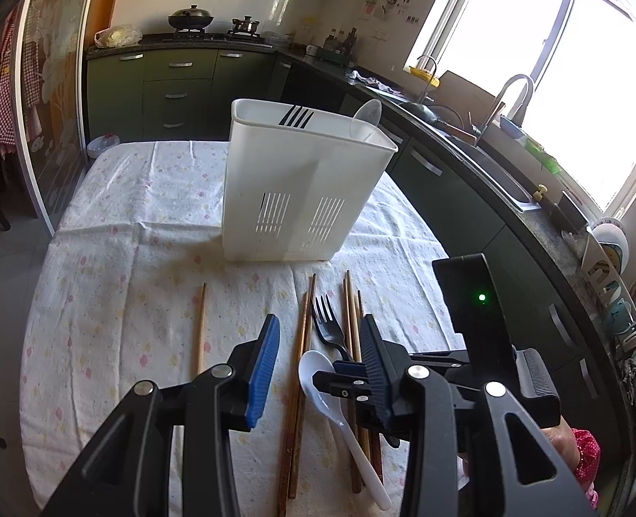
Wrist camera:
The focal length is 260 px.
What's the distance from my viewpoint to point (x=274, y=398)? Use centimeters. 19.8
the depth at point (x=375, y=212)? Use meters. 0.430
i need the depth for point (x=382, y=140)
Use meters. 0.230
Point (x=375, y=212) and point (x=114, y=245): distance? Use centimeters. 38.6
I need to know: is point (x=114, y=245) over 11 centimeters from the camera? yes
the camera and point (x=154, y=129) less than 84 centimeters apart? no
